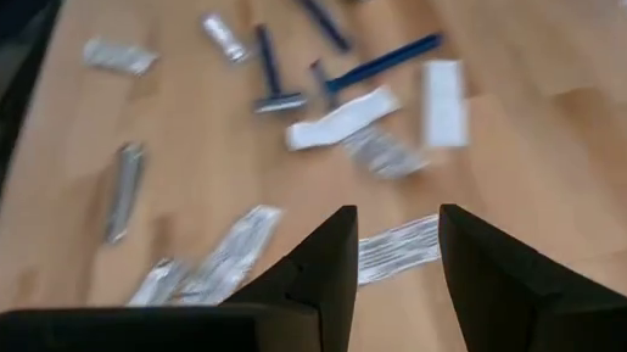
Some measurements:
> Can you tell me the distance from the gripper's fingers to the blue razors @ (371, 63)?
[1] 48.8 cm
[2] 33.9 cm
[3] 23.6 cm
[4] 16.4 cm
3
